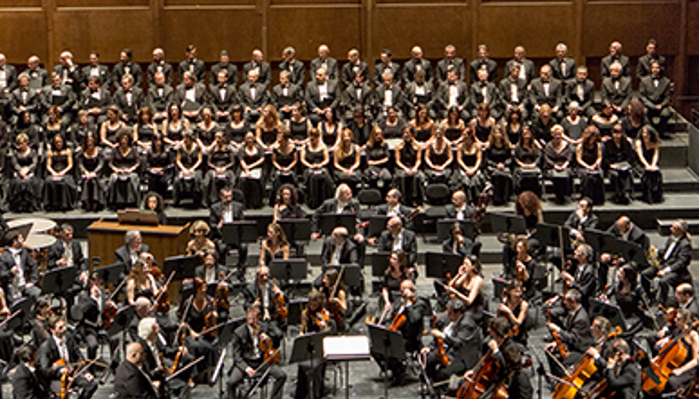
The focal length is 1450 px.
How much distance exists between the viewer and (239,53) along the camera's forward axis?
21480mm

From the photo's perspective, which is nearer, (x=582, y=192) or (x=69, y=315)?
(x=69, y=315)

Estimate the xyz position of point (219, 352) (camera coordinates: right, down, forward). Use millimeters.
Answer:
(-1193, 1407, 13282)

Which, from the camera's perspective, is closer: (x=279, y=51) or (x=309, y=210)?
(x=309, y=210)

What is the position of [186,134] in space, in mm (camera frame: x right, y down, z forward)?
(-2020, -807, 17890)

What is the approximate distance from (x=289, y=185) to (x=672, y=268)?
15.9 ft

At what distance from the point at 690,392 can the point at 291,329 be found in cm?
459

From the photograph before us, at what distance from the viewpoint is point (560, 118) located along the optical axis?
1901cm

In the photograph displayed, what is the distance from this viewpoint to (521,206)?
54.3 feet

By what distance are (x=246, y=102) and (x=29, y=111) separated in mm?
2862

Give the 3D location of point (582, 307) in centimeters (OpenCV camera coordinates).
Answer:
(214, 100, 1345)

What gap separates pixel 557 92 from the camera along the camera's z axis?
1927 cm

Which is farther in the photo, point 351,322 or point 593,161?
point 593,161

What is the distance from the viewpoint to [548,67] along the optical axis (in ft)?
63.4

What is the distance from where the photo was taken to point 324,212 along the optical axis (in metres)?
16.8

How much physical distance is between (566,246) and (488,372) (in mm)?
4387

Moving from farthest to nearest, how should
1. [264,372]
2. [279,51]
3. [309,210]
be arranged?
1. [279,51]
2. [309,210]
3. [264,372]

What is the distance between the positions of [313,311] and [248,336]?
2.15 ft

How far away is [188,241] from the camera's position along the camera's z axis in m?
16.3

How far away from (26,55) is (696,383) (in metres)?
12.2

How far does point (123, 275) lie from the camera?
14.6 m

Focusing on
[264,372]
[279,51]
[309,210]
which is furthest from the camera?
[279,51]

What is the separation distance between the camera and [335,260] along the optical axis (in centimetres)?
1543
